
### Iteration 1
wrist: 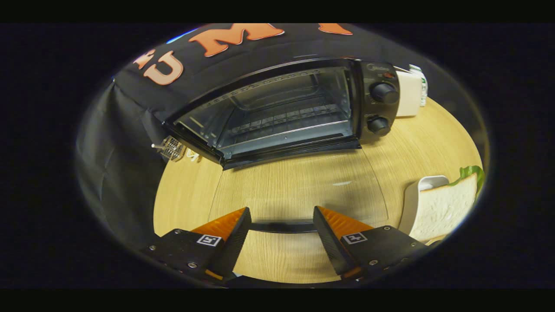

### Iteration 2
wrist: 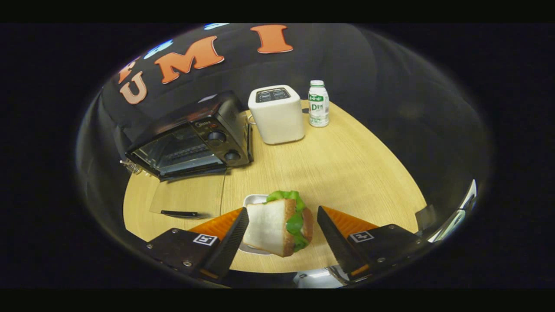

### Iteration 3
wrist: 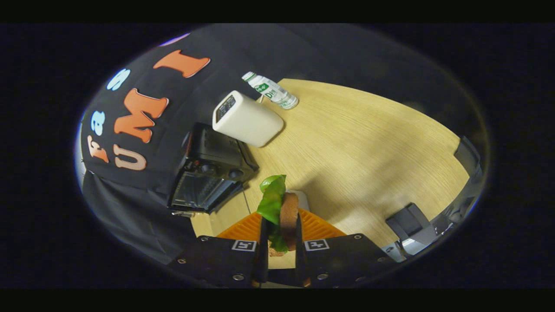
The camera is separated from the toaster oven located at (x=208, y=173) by twenty-seven centimetres.
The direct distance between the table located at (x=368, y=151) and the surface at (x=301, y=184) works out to fifteen centimetres.
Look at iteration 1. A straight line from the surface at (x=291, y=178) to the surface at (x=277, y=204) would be six centimetres long.
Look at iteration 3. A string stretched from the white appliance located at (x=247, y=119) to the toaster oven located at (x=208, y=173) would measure seventeen centimetres.
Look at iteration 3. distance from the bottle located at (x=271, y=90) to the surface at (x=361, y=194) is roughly thirty-four centimetres
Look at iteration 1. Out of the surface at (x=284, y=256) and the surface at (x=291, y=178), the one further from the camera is the surface at (x=291, y=178).
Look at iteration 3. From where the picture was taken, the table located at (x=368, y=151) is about twenty-one centimetres away.
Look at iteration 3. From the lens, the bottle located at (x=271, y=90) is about thirty-three centimetres away.
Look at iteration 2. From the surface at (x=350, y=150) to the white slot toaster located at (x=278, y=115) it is twenty-one centimetres.
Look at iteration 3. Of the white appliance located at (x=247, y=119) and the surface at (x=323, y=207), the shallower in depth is the surface at (x=323, y=207).
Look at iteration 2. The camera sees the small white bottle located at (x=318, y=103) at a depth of thirty-six centimetres.
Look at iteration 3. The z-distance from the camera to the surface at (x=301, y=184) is twenty-eight centimetres.
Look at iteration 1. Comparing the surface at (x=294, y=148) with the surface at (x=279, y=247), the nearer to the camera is the surface at (x=279, y=247).
